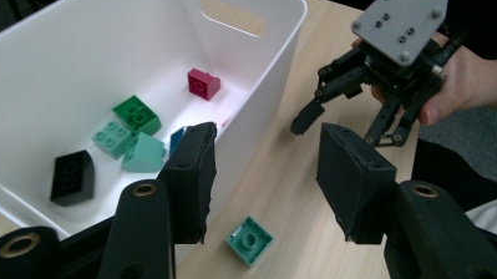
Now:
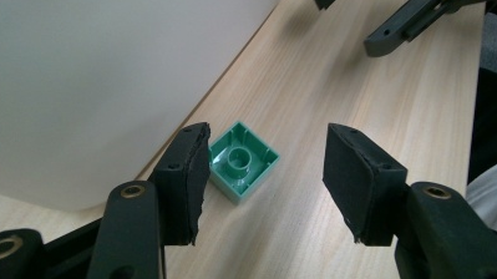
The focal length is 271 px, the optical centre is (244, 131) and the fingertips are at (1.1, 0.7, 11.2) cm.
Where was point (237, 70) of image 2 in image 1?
[246, 171]
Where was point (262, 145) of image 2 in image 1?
[263, 231]
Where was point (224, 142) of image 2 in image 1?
[240, 229]
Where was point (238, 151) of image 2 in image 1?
[249, 235]
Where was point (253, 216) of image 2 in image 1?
[259, 274]
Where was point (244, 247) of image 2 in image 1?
out of view
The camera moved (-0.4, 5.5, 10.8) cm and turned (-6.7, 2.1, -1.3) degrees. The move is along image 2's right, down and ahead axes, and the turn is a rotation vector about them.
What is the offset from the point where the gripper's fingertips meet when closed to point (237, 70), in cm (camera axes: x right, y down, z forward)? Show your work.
Same point in image 1: (246, 171)
Lens distortion: small
Corrected for the turn = (246, 171) rotated by (6.7, -2.1, 1.3) degrees = (236, 139)
Shift in y = 139 - 70 = 69 px
Pixels from centre = 139 - 131 = 8 px
Depth = (focal length * move down - pixels from centre * move ahead) / shift = (271 * 5.5 - 8 * 10.8) / 69 = (1490.5 - 86.4) / 69 = 1404.1 / 69 = 20.3 cm
Right of the camera = (x - centre x) * depth / focal length = (237 - 244) * 20.3 / 271 = -0.5 cm
Down from the camera = (y - centre y) * depth / focal length = (70 - 131) * 20.3 / 271 = -4.6 cm
From the fingertips = (right, down, depth) - fingertips = (-0.5, -4.6, 20.3) - (1.1, 0.7, 11.2) = (-1.6, -5.3, 9.1) cm
Is that point where the fingertips would close? no
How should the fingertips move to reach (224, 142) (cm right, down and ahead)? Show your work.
Same point in image 1: (240, 229)
Lens distortion: small
Corrected for the turn = (240, 229) rotated by (6.7, -2.1, 1.3) degrees = (229, 194)
Shift in y = 194 - 142 = 52 px
Pixels from centre = 194 - 131 = 63 px
Depth = (focal length * move down - pixels from centre * move ahead) / shift = (271 * 5.5 - 63 * 10.8) / 52 = (1490.5 - 680.4) / 52 = 810.1 / 52 = 15.6 cm
Right of the camera = (x - centre x) * depth / focal length = (224 - 244) * 15.6 / 271 = -1.2 cm
Down from the camera = (y - centre y) * depth / focal length = (142 - 131) * 15.6 / 271 = 0.6 cm
From the fingertips = (right, down, depth) - fingertips = (-1.2, 0.6, 15.6) - (1.1, 0.7, 11.2) = (-2.3, -0.1, 4.4) cm
Is that point where the fingertips would close? no
